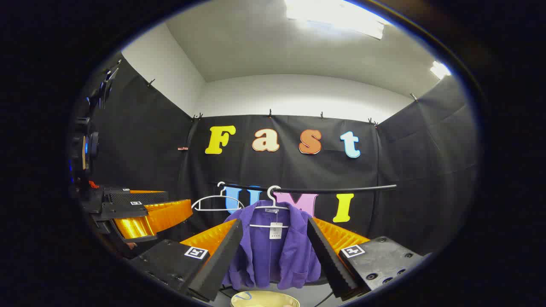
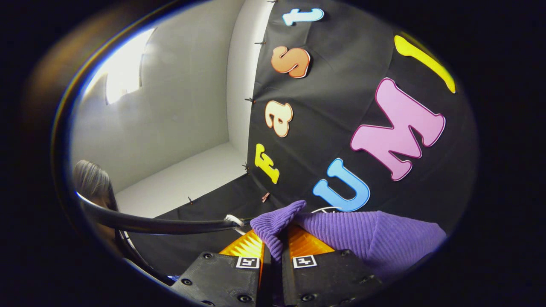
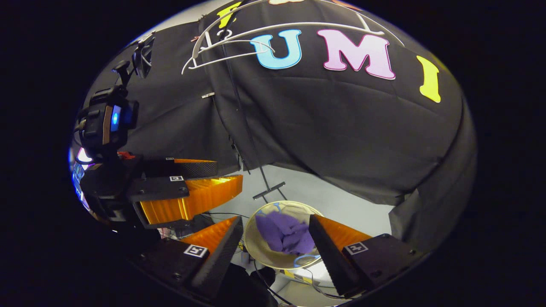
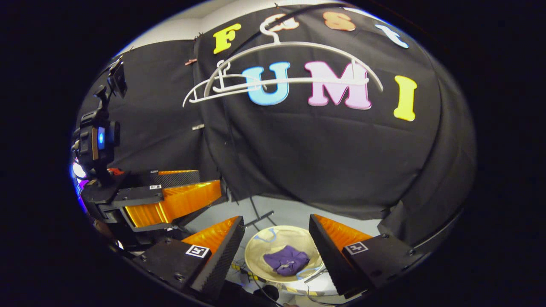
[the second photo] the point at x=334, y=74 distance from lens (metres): 0.38
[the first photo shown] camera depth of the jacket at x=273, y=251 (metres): 0.43
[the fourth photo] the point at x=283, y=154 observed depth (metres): 0.78
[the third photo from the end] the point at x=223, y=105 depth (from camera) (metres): 2.04
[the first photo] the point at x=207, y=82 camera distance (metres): 2.06
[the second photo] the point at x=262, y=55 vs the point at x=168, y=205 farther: point at x=168, y=205
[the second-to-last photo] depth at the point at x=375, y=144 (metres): 0.50
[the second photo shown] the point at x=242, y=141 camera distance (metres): 2.08
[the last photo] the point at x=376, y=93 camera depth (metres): 0.42
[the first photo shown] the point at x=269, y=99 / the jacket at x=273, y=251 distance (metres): 1.86
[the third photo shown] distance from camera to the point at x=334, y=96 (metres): 0.49
